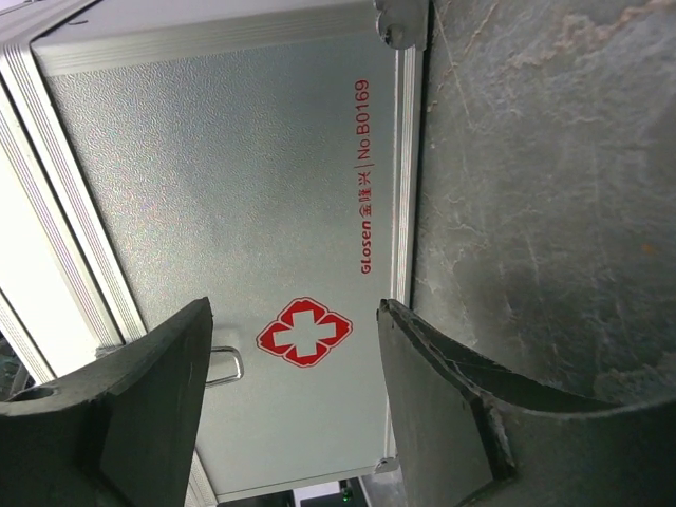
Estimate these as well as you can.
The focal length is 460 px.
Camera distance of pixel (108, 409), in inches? ~2.6 in.
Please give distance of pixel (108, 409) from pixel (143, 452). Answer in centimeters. ~2.1 cm.
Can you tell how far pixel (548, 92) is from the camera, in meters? ~0.089 m.
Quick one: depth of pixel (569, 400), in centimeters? ~7.0 cm.
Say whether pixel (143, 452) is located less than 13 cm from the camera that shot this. Yes.
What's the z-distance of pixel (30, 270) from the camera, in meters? ~0.146 m.
